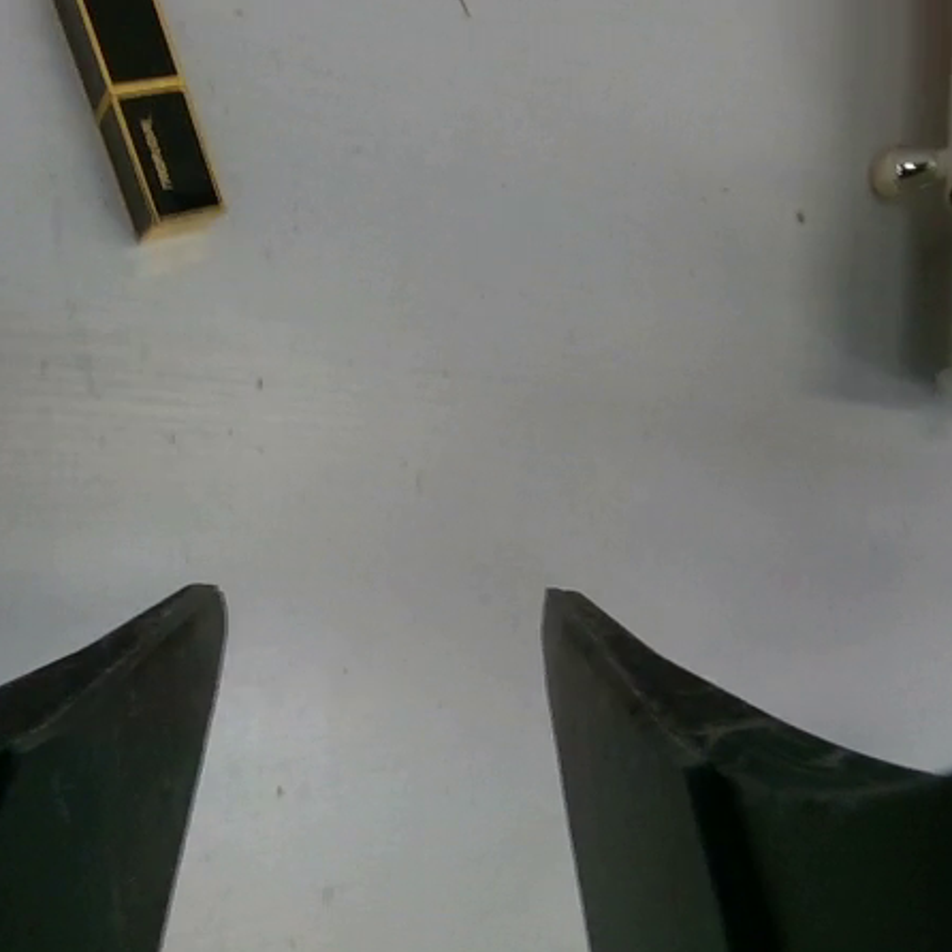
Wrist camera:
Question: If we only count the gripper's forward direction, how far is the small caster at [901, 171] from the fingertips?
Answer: 33.2 cm

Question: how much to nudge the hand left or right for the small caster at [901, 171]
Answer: right 26.0 cm

